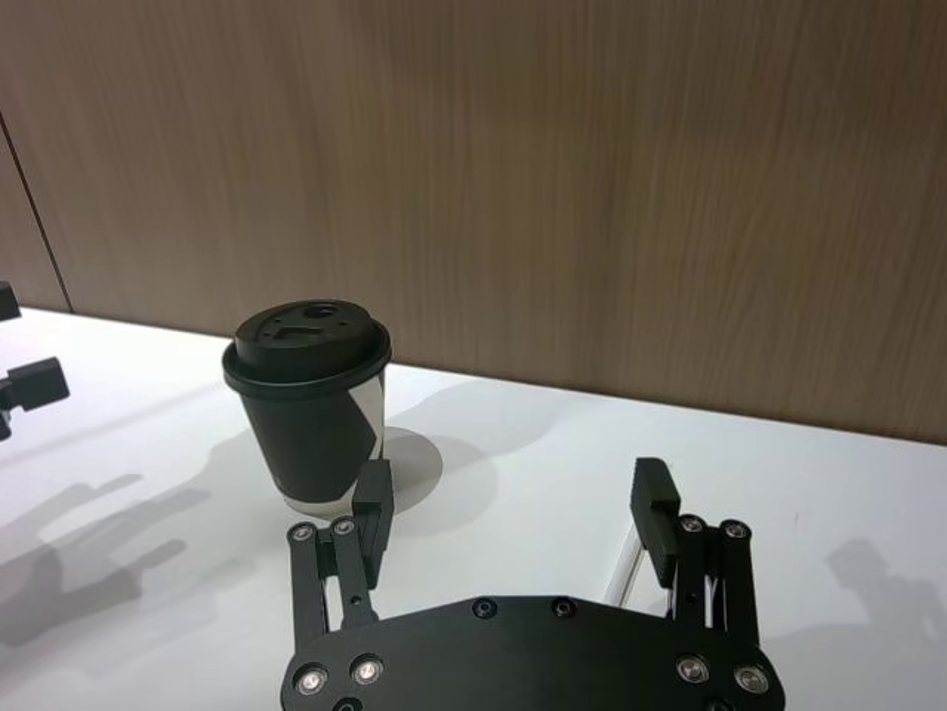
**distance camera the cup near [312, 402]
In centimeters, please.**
28.6 centimeters

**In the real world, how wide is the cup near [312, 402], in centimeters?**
7.3 centimeters

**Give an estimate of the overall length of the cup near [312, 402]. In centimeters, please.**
11.9 centimeters

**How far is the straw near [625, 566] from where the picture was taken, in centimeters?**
29.8 centimeters

